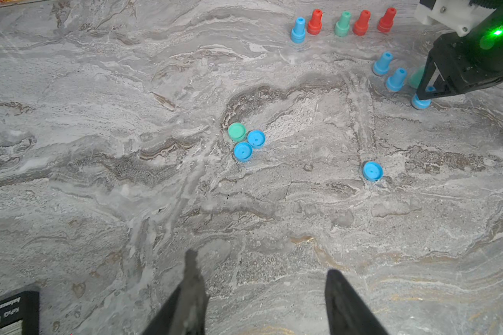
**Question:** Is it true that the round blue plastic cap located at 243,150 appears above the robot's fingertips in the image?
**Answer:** Yes.

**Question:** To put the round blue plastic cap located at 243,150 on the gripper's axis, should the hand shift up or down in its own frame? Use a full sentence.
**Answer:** In gripper coordinates, pointing straight at the round blue plastic cap located at 243,150 requires the gripper to move down.

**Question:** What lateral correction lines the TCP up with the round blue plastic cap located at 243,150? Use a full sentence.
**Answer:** Relative to the jaws, the side-to-side position of the round blue plastic cap located at 243,150 is 3.0 centimetres left.

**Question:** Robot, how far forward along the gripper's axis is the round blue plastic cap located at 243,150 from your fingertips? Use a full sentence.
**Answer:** To be level with the round blue plastic cap located at 243,150, the gripper must still advance 26.0 centimetres.

